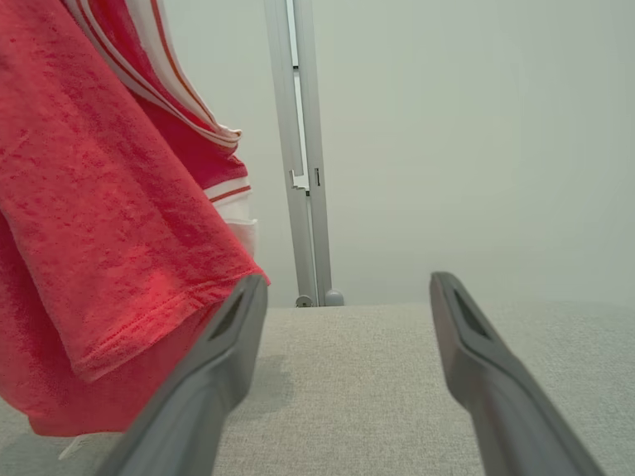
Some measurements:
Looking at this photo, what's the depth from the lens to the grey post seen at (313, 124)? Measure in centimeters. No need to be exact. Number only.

77

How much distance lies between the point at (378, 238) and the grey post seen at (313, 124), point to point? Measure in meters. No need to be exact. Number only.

0.26

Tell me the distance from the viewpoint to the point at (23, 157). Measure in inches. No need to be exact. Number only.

9

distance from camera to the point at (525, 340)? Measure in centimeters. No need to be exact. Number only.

41

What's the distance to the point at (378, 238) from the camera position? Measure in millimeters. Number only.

825

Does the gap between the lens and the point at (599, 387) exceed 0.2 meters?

yes

